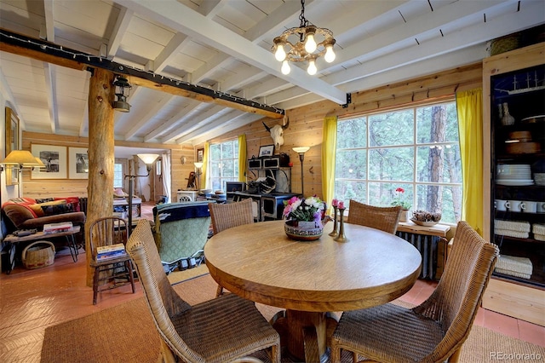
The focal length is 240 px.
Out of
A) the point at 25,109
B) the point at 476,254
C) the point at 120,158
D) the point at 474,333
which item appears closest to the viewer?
the point at 476,254

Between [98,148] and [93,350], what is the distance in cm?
195

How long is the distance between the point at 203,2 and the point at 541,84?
2949 millimetres

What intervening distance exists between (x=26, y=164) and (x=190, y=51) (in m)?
3.02

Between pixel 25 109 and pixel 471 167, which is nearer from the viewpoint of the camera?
pixel 471 167

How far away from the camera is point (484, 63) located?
2.19 meters

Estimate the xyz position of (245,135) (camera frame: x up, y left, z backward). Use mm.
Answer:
(1123, 649, -5688)

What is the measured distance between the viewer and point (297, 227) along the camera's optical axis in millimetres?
1598

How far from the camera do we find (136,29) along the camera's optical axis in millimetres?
2320

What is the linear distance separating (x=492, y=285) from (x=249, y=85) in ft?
13.0

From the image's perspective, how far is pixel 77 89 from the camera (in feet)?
12.3

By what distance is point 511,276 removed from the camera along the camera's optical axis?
7.04 ft

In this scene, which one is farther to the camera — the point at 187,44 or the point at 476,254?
the point at 187,44

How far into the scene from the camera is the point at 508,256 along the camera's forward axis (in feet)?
7.43

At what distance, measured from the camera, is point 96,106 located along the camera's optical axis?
2611 millimetres

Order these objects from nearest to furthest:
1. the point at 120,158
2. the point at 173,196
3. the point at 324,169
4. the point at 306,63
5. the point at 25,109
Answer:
the point at 306,63 < the point at 324,169 < the point at 25,109 < the point at 173,196 < the point at 120,158

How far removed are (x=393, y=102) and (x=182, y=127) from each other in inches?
198

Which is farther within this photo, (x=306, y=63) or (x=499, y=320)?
(x=306, y=63)

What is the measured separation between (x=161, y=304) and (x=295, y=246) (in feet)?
2.64

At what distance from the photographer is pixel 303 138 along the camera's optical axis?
4367 millimetres

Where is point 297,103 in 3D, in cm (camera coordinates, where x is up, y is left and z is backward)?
(143, -46, -430)

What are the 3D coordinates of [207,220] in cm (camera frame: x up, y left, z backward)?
(-51, 86, -311)

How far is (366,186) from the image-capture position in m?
3.62
